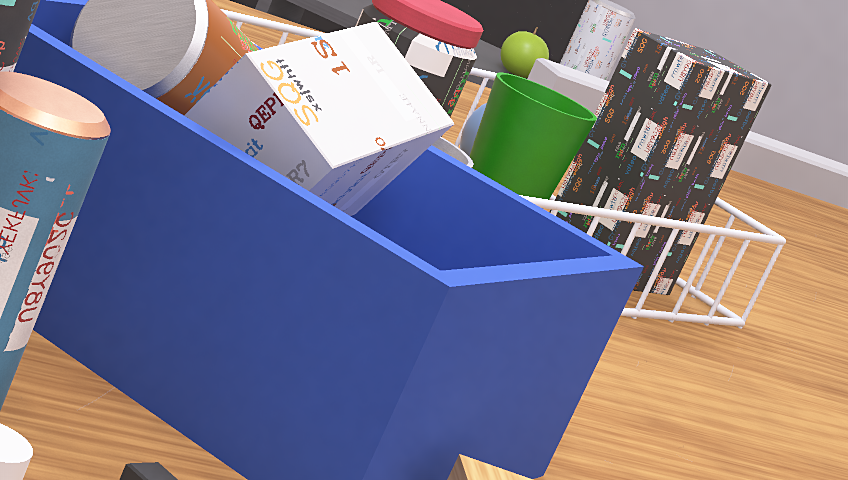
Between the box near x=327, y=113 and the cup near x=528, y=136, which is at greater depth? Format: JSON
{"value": "cup"}
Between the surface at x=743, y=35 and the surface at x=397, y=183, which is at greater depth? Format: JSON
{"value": "surface at x=743, y=35"}
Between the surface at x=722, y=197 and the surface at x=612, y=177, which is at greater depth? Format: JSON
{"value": "surface at x=722, y=197"}
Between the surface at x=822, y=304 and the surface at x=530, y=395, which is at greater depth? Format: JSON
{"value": "surface at x=822, y=304"}
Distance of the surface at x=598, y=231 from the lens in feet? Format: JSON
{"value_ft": 5}
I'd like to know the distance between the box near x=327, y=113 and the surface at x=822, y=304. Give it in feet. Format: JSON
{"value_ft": 3}
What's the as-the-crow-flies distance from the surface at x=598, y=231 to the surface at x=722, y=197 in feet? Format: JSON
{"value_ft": 2}
